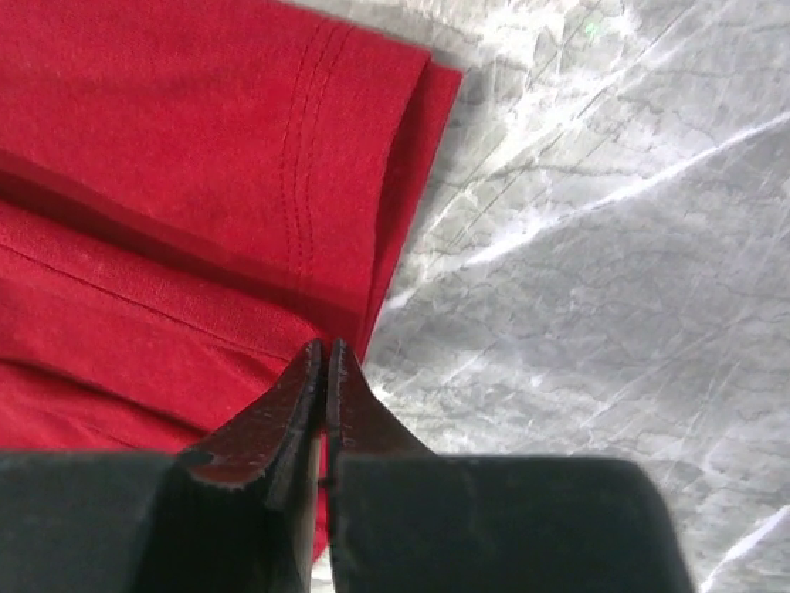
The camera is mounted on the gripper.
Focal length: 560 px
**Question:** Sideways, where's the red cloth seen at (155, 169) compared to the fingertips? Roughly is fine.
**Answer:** 5 centimeters left.

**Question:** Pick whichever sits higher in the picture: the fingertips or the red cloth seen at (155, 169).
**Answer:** The red cloth seen at (155, 169).

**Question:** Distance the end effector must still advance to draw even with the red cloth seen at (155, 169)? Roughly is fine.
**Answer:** About 4 centimeters.

